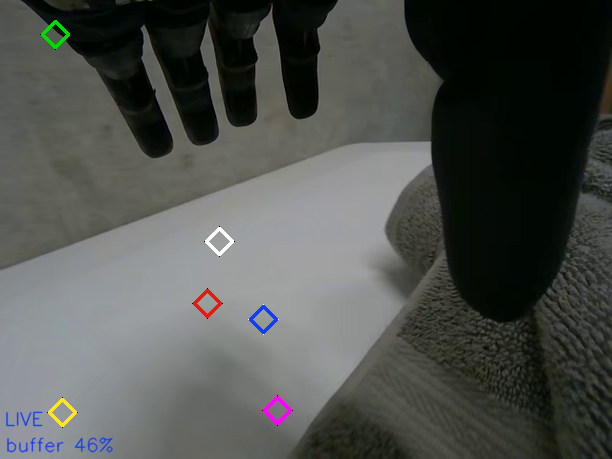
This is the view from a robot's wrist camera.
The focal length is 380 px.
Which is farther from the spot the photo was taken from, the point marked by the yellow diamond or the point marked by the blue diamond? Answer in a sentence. Of the point marked by the yellow diamond and the point marked by the blue diamond, the more remote from the camera is the point marked by the blue diamond.
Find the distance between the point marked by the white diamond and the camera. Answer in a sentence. The point marked by the white diamond lies at roughly 46cm from the camera.
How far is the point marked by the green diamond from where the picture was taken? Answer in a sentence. The range from the camera to the point marked by the green diamond is 51cm.
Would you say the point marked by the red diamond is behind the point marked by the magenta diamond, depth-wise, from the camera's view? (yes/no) yes
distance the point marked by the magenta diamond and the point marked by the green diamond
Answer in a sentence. The distance from the point marked by the magenta diamond to the point marked by the green diamond is 59cm.
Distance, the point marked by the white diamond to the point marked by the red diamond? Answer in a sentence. The distance separating the point marked by the white diamond and the point marked by the red diamond is roughly 15cm.
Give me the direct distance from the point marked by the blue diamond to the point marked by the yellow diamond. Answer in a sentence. The direct distance between the point marked by the blue diamond and the point marked by the yellow diamond works out to 13cm.
